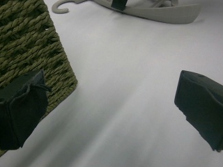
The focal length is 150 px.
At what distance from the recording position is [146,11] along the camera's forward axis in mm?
250

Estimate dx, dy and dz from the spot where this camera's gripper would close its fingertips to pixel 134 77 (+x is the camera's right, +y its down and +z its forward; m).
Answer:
(0.024, -0.009, 0.066)

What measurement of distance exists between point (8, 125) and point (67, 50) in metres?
0.178

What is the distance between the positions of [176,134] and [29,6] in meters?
0.150

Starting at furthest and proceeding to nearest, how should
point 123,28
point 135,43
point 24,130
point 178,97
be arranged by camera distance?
point 123,28, point 135,43, point 178,97, point 24,130

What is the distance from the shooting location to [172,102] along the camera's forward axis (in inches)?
6.00

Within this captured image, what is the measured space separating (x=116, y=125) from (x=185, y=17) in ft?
0.640

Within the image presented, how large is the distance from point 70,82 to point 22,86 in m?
0.089

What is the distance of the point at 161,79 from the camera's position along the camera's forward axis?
173mm

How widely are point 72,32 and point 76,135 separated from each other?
183mm

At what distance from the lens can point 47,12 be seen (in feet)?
0.357

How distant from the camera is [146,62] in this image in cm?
19.3

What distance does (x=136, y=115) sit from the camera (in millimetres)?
147

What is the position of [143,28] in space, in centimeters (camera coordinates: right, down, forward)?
(5.1, -8.8, 24.4)

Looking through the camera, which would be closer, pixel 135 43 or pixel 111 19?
pixel 135 43

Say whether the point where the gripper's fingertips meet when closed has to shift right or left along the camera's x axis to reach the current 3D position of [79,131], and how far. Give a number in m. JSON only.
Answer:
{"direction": "left", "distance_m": 0.032}

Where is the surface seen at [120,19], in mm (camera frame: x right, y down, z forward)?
(15, -115, 270)

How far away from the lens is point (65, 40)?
9.57 inches

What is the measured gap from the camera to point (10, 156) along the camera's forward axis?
12.9 centimetres

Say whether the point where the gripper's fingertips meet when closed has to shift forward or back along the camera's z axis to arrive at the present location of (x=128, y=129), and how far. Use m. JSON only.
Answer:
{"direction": "forward", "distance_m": 0.026}

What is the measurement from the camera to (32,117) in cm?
7.5

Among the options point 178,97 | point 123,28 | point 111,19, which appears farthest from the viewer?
point 111,19

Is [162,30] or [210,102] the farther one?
[162,30]

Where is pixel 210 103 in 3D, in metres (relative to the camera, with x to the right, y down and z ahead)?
(0.046, 0.009, 0.074)

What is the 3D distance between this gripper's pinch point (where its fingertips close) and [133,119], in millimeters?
49

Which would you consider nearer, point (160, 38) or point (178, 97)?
point (178, 97)

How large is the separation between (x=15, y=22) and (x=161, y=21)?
218 millimetres
